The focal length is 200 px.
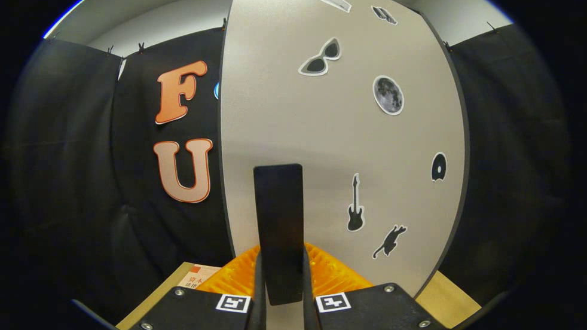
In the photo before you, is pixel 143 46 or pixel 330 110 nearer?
pixel 330 110

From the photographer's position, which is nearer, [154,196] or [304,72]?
[304,72]

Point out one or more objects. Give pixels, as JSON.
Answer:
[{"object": "guitar", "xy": [354, 204]}, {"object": "round moon", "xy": [388, 95]}, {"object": "pale grey shoe cabinet door", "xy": [337, 137]}, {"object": "cat", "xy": [389, 241]}]

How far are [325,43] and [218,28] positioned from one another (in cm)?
92.7

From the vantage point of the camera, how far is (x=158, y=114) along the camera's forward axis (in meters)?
0.696

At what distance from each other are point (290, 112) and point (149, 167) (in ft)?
2.843

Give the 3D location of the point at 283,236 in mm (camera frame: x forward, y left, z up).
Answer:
(133, 7, -59)

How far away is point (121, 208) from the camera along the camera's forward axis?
0.689m

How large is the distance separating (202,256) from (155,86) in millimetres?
974

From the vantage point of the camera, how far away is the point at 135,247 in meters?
0.692

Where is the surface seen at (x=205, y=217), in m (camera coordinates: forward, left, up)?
(0.742, 0.367, -0.255)

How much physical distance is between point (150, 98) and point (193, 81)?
25.5cm

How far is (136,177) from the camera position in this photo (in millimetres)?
720

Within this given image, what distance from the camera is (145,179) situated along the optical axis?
2.379ft

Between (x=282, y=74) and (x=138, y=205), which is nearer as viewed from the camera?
(x=282, y=74)

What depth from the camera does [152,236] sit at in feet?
2.451

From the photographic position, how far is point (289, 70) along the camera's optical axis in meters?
0.152

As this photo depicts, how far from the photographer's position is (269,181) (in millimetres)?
131
